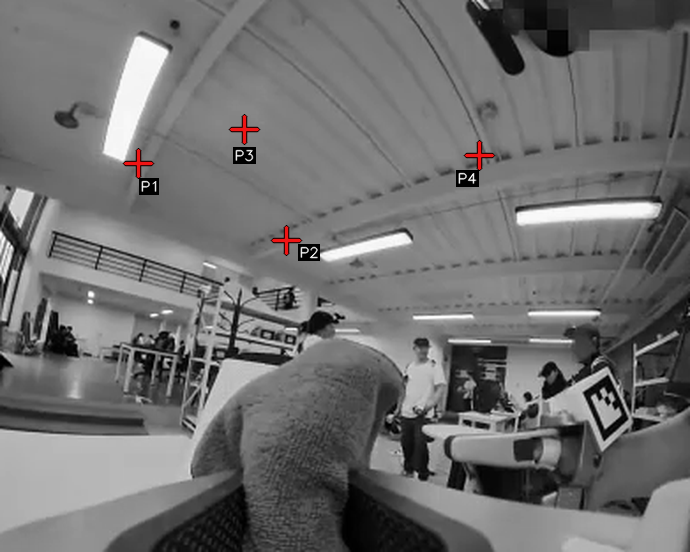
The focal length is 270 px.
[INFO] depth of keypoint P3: 2.0 meters
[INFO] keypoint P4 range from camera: 2.1 meters
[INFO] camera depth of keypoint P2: 3.6 meters
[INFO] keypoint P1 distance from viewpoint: 2.1 meters
